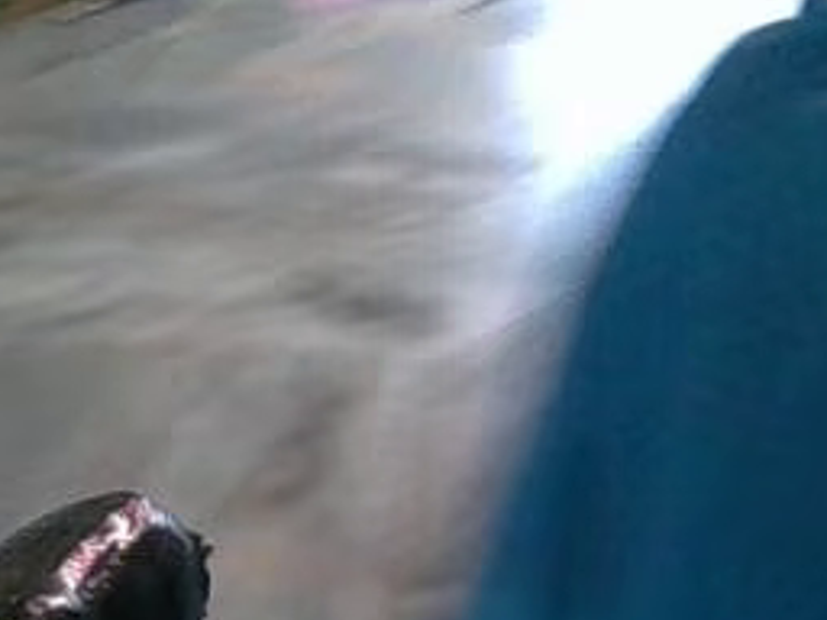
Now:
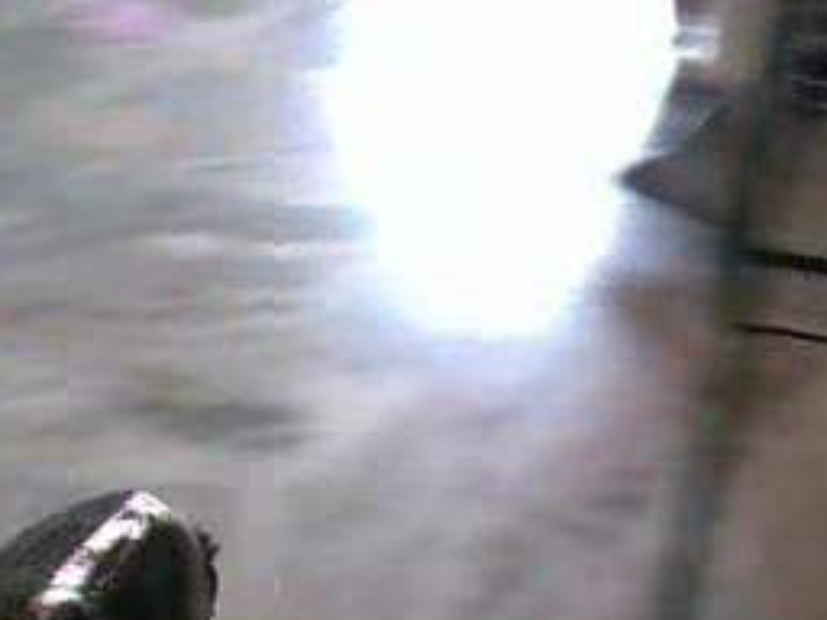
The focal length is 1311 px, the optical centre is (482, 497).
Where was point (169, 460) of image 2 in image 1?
[321, 335]
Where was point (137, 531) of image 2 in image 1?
on the gripper
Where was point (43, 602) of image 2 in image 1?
on the gripper
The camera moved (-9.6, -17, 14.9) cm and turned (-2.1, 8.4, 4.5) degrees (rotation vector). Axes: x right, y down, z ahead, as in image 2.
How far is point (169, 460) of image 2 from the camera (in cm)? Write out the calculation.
In image 1: (321, 335)
Lens distortion: small
Corrected for the turn = (321, 335) rotated by (2.1, -8.4, -4.5) degrees = (105, 302)
Shift in y = 302 - 460 = -158 px
Pixels from centre = 302 - 497 = -195 px
Depth = (focal length * move down - pixels from centre * move ahead) / shift = (1311 * (-17) - (-195) * 14.9) / (-158) = (-22287 - (-2905.5)) / (-158) = -19381.5 / (-158) = 122.7 cm
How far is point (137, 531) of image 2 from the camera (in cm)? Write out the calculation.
In image 1: it moves with the camera, so can't triangulate
Estimated depth: about 9.1 cm
